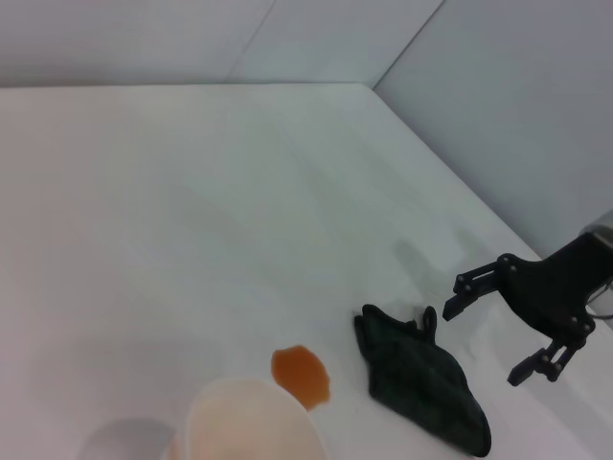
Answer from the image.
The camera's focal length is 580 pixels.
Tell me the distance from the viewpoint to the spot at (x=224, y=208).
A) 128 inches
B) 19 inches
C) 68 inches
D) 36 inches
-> B
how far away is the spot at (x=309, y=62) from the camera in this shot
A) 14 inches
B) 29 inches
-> B
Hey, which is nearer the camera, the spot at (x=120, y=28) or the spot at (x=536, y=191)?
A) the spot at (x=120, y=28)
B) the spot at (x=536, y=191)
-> A
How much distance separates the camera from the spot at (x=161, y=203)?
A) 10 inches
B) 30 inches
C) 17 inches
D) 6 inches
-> C
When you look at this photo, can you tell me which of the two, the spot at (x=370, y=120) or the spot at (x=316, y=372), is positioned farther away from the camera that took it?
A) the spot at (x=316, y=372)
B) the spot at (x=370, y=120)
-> B
